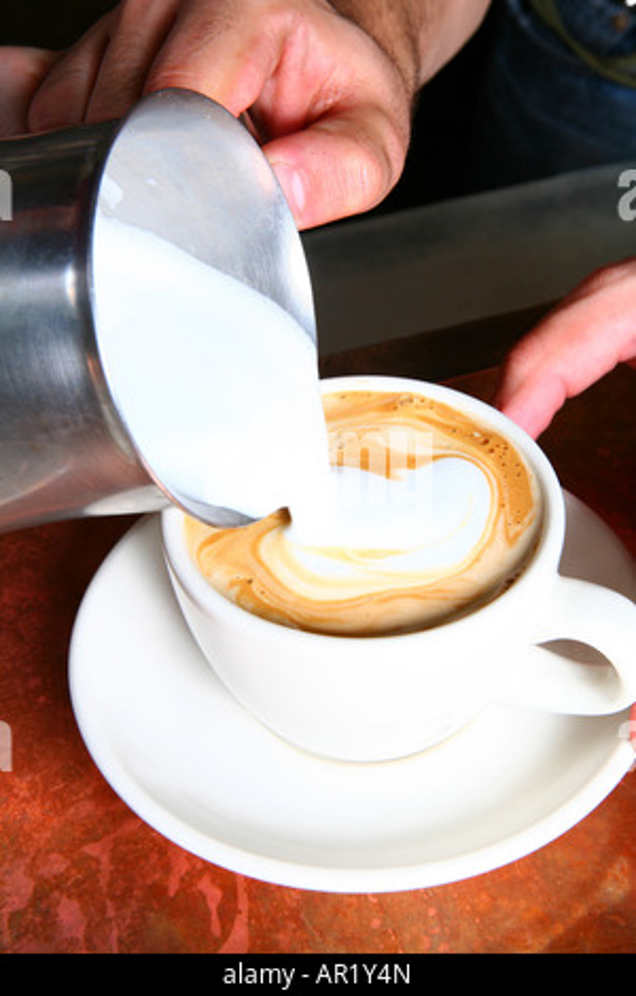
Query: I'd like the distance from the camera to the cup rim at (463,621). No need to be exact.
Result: Maybe 0.36 meters.
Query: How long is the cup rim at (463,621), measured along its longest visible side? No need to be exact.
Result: Roughly 0.09 meters at its longest.
